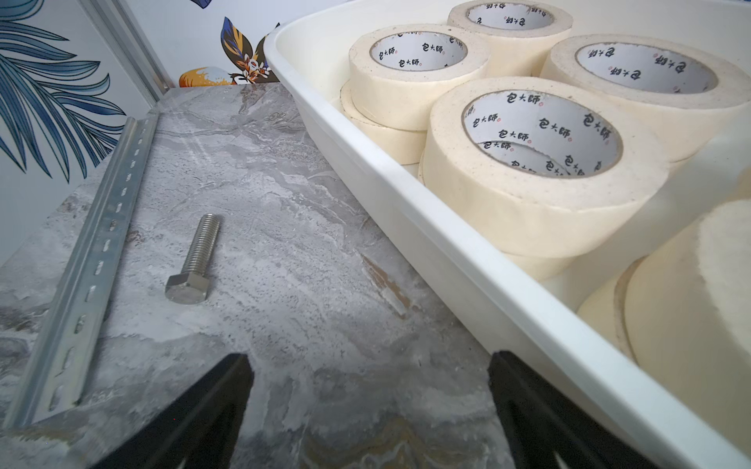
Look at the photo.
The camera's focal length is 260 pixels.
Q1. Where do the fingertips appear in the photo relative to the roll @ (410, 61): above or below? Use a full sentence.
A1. The fingertips appear below the roll @ (410, 61) in the photo.

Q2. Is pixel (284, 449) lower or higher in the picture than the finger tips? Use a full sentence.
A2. In the picture, pixel (284, 449) appears lower than the finger tips.

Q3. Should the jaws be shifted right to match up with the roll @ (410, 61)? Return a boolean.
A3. true

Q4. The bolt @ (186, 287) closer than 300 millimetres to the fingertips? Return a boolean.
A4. true

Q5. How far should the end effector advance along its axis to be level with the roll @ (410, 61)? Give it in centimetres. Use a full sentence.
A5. The remaining forward travel before the fingers are even with the roll @ (410, 61) is 19.5 centimetres.

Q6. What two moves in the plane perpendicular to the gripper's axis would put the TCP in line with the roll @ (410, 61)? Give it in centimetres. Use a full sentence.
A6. To center the roll @ (410, 61) on the tool axis, the gripper moves 3.5 centimetres to the right and 10.0 centimetres up.

